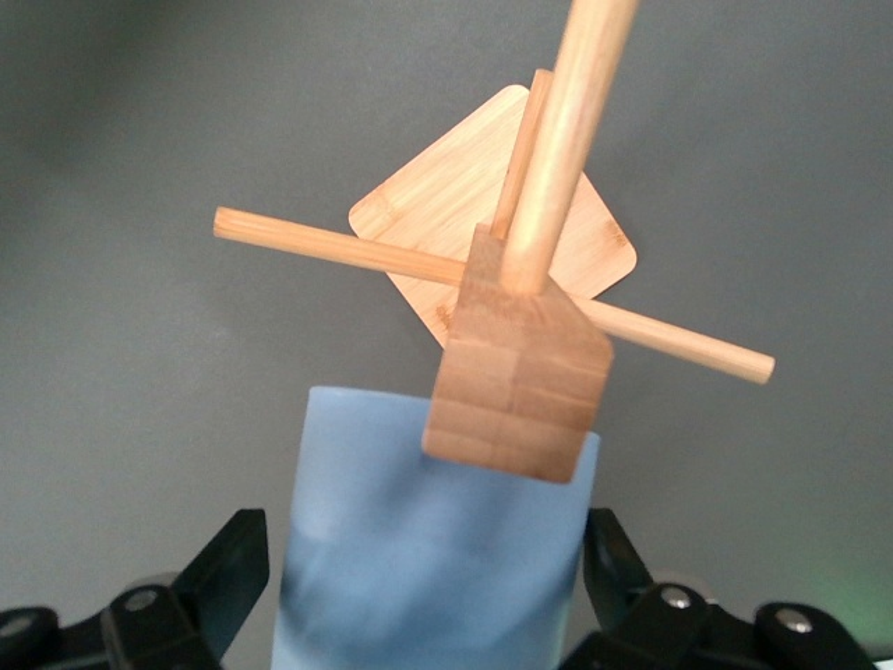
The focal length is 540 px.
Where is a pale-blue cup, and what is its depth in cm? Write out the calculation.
Position in the image: (426, 561)
Edge pixels: (292, 525), (575, 566)
Size in pixels = sqrt((575 - 292)**2 + (566 - 525)**2) = 286 px
Actual size ~ 7.1 cm
Distance from the camera = focal length * actual size / size in pixels = 540 * 7.1 / 286 = 13.4 cm
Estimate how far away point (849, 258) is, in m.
0.411
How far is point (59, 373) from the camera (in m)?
0.463
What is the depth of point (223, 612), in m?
0.124
